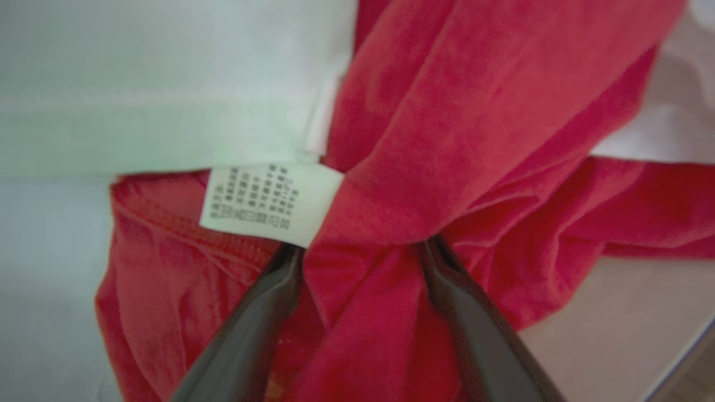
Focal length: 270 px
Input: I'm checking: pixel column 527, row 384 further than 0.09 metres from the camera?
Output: no
